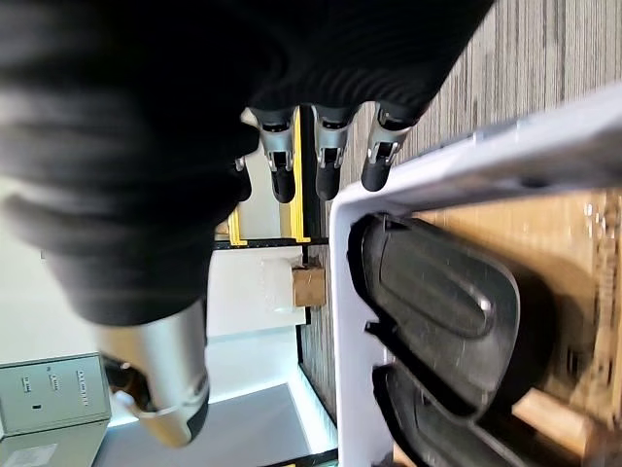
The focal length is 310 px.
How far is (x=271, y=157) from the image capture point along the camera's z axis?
0.153 m

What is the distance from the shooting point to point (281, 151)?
0.150 m

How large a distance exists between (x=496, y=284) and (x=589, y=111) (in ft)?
0.436

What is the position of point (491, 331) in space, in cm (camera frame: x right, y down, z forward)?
(15.5, 6.6, 24.6)

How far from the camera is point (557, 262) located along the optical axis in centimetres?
21.0

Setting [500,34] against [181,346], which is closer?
[181,346]

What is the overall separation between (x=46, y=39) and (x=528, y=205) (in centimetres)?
27.7

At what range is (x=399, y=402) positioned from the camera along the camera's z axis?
1.412ft

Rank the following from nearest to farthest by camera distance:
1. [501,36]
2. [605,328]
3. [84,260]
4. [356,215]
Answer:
[84,260] → [605,328] → [356,215] → [501,36]

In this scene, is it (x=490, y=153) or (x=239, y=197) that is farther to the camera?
(x=490, y=153)

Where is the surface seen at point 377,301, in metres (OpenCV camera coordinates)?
(0.108, 0.069, 0.406)

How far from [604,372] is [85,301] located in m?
0.273

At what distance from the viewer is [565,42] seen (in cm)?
57.3

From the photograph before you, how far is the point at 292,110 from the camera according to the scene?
0.400ft

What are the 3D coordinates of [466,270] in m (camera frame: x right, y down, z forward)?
(0.153, 0.020, 0.276)

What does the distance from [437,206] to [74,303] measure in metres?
0.327

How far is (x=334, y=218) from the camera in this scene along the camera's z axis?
47.0 centimetres

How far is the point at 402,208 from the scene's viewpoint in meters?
0.366

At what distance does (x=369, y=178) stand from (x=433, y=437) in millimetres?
370

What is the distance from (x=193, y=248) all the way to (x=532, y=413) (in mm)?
311

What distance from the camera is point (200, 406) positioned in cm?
7.8

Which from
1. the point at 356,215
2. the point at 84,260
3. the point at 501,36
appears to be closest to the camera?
the point at 84,260

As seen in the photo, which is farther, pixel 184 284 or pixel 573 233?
pixel 573 233
